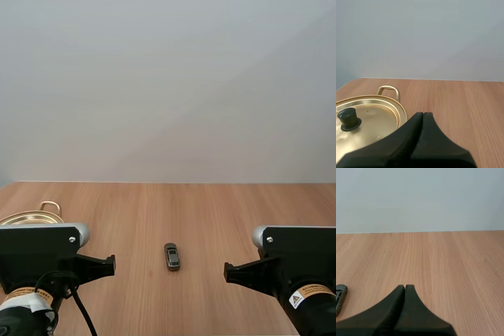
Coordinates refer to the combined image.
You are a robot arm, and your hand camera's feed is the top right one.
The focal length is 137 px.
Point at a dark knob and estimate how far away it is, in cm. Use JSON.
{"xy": [349, 118], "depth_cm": 19.6}
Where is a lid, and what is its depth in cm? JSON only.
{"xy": [363, 121], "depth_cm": 22.3}
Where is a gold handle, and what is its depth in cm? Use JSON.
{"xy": [388, 93], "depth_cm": 42.2}
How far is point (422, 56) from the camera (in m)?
0.467
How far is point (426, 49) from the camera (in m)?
0.455
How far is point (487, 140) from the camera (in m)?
0.274
